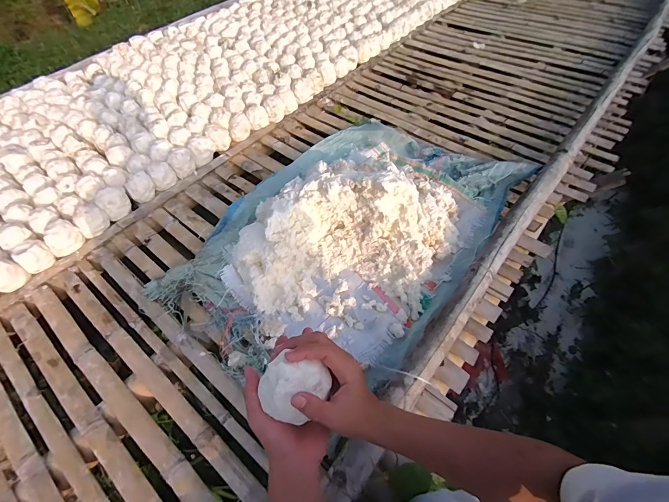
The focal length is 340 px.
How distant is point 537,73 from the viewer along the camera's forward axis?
1.358 metres

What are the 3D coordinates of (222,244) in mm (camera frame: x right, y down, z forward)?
(-302, -18, 913)

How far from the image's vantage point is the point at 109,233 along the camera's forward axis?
99.6 cm

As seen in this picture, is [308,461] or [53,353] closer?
[308,461]

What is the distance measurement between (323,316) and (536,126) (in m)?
1.017

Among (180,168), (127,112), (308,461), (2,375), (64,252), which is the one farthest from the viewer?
(127,112)

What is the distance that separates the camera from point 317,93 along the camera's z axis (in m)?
1.382

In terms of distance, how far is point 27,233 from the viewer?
0.921 m

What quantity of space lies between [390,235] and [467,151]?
0.528 metres

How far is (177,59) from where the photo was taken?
1441 mm

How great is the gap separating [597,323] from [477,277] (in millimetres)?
1102

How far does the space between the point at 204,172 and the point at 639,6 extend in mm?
2084

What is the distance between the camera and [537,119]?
1.197 metres

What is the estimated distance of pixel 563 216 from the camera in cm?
117.1

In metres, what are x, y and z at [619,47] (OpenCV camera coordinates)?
(1.148, -0.818, 1.351)

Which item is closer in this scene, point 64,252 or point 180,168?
point 64,252

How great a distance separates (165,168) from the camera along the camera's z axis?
1.072 m

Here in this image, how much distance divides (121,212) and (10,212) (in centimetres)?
27.7

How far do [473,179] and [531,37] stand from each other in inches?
43.87

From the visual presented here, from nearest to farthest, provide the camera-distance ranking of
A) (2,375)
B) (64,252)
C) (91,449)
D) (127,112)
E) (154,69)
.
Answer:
(91,449) → (2,375) → (64,252) → (127,112) → (154,69)

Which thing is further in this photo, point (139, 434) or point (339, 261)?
point (339, 261)

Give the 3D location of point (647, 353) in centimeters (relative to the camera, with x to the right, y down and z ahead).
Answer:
(98.6, 32.4, 105.9)

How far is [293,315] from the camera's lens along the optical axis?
805 millimetres
